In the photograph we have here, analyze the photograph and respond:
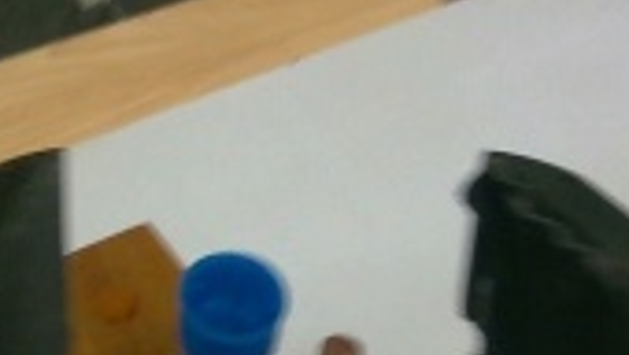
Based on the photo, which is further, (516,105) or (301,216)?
(516,105)

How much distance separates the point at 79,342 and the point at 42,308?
0.222 ft

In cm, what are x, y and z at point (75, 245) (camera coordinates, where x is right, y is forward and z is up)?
(-8.6, 27.9, -2.4)

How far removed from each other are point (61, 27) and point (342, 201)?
1252 mm

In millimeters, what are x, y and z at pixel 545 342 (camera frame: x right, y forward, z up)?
(24, 89, -18)

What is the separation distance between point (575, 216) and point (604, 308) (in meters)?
0.014

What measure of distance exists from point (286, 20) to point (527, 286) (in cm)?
36.1

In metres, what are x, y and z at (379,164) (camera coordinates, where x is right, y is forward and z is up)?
(0.024, 0.328, 0.005)

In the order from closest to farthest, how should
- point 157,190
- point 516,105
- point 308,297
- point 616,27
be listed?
1. point 308,297
2. point 157,190
3. point 516,105
4. point 616,27

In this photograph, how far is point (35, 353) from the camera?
8.4 cm

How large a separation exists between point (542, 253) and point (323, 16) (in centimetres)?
36.8

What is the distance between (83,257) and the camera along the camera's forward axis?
16.6cm

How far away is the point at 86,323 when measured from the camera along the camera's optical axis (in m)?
0.154

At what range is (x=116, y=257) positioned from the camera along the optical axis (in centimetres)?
16.7

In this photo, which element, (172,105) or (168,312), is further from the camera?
(172,105)

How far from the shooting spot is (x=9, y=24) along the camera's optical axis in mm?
1423

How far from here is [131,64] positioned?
393 mm

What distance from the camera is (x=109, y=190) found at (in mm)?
299

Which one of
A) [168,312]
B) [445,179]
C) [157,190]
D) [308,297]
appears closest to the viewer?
[168,312]

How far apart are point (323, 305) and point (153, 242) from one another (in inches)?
4.43

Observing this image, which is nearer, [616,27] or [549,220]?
[549,220]

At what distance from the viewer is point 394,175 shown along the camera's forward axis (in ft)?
1.065

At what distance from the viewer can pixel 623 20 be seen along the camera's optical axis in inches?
17.04
